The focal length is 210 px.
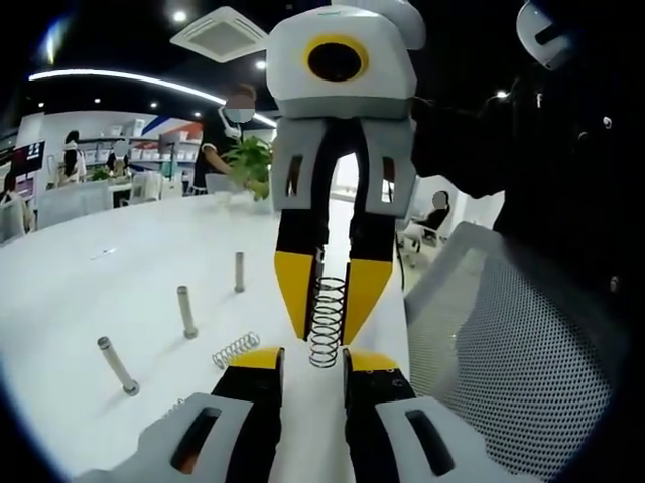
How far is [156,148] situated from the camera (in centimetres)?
295.3

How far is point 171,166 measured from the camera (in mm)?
3110

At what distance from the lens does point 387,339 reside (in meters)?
0.233

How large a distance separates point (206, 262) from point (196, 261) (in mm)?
21

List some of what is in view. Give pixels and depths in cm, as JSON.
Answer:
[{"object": "loose spring", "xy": [234, 348], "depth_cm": 17.9}]

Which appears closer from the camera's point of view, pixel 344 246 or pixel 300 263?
pixel 300 263

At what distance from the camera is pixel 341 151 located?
122 millimetres

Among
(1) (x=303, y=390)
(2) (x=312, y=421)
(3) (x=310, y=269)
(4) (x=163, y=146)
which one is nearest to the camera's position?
(3) (x=310, y=269)

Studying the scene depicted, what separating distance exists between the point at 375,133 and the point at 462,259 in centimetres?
24.7

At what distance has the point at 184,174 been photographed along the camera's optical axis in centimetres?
355.4

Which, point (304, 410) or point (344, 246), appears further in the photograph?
point (344, 246)

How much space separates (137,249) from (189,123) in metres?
4.787

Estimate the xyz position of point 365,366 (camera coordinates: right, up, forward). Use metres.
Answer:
(0.021, -0.055, 0.088)

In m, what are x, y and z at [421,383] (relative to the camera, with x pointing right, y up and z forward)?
(0.109, -0.144, 0.177)

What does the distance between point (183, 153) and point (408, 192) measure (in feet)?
16.294

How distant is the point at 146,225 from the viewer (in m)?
0.498

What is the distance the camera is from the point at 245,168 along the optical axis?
0.776 meters

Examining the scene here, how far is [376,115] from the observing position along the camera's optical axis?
0.328 ft
